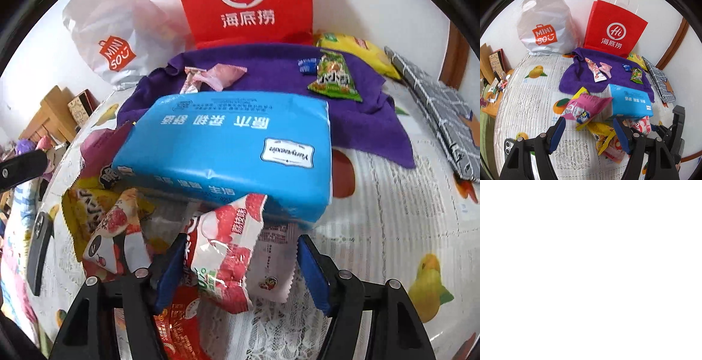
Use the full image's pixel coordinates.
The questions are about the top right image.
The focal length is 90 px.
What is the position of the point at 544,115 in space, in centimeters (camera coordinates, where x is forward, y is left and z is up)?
(18.8, 11.1, -4.9)

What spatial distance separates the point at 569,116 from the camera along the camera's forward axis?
0.182m

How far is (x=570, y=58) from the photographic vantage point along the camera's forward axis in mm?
325

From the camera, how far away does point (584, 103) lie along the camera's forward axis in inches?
6.51

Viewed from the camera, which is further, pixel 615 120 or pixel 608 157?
pixel 608 157

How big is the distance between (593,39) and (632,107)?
30.2 cm

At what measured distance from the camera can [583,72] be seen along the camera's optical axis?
289 millimetres

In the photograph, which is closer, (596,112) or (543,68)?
(596,112)

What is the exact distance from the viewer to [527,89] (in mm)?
210

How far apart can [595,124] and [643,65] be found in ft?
1.547

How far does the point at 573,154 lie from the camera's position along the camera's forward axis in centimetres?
15.5

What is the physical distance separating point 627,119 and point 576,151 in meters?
0.149

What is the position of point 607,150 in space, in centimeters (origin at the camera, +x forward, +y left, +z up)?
(15.4, -3.9, -11.8)

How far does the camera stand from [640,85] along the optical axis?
32.7 cm

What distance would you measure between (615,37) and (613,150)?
15.47 inches

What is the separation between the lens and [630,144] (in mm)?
63

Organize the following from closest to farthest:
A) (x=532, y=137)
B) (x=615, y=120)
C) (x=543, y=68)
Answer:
(x=615, y=120), (x=532, y=137), (x=543, y=68)
